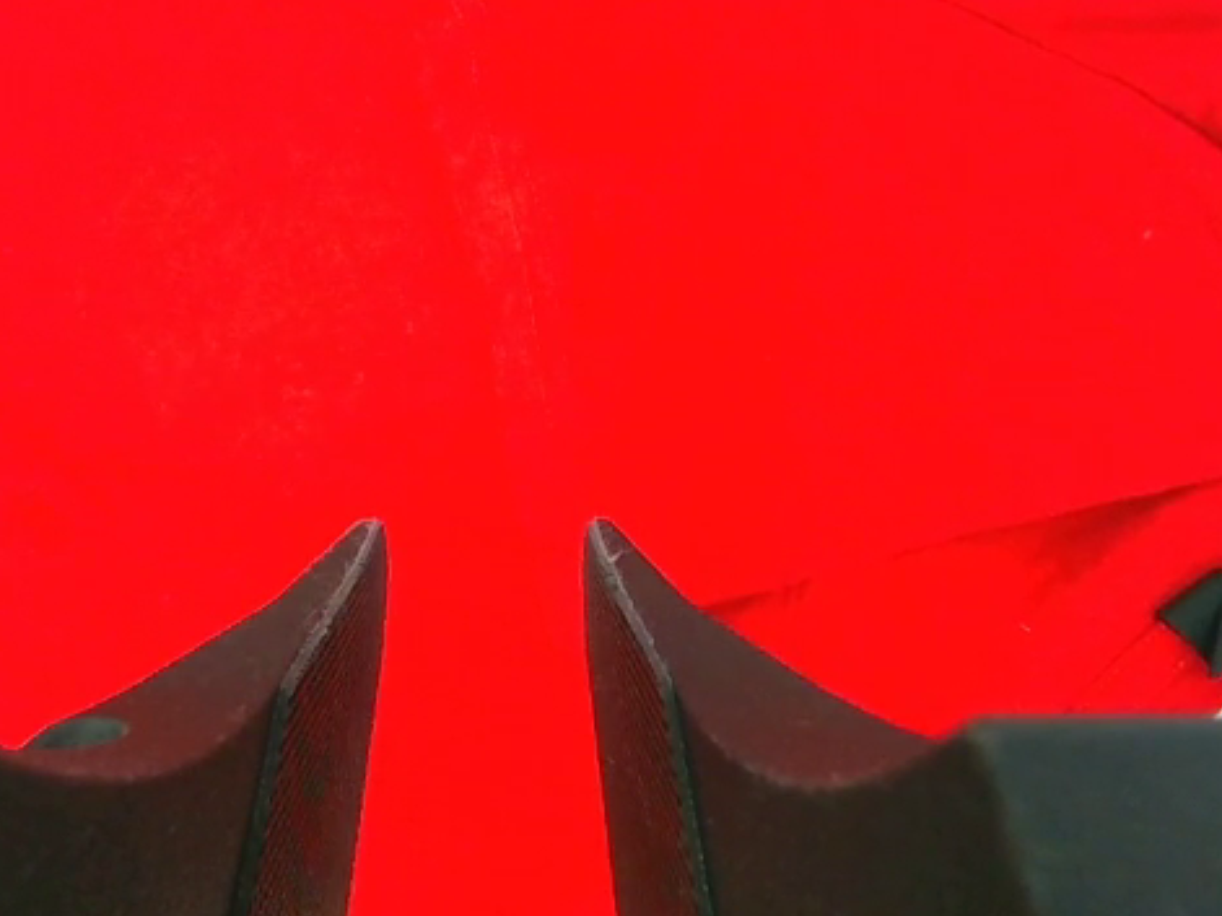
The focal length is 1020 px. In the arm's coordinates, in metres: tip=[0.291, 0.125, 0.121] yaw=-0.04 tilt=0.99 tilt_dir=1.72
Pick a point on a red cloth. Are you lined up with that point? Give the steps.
Red cloth: at (442, 120)
Where the gripper would land if it went straight down: (604, 529)
Offset right in the image: about -0.041 m
Offset up in the image: about 0.104 m
Image right, in the arm's axes = (cos(yaw), sin(yaw)) = (cos(-0.04), sin(-0.04)) = (0.999, -0.040)
Image up, in the arm's axes = (-sin(yaw), cos(yaw)) = (0.040, 0.999)
Move = offset right * image right + offset up * image up = -0.041 * (0.999, -0.040) + 0.104 * (0.040, 0.999) = (-0.037, 0.106) m
Goal = tip + move = (0.291, 0.125) + (-0.037, 0.106) = (0.254, 0.231) m
Length of the move = sqrt((-0.037)^2 + 0.106^2) = 0.112 m
Lined up (within 0.02 m)? 0.112 >= 0.02, so no
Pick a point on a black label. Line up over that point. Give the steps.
Black label: at (1215, 616)
Where the gripper would land if it went straight down: (604, 529)
Offset right in the image: about 0.129 m
Offset up in the image: about -0.017 m
Image right, in the arm's axes = (cos(yaw), sin(yaw)) = (cos(-0.04), sin(-0.04)) = (0.999, -0.040)
Image up, in the arm's axes = (-sin(yaw), cos(yaw)) = (0.040, 0.999)
Move = offset right * image right + offset up * image up = 0.129 * (0.999, -0.040) + (-0.017) * (0.040, 0.999) = (0.128, -0.022) m
Goal = tip + move = (0.291, 0.125) + (0.128, -0.022) = (0.419, 0.103) m
Length of the move = sqrt(0.128^2 + (-0.022)^2) = 0.130 m
Already lined up (within 0.02 m)? 0.130 >= 0.02, so no
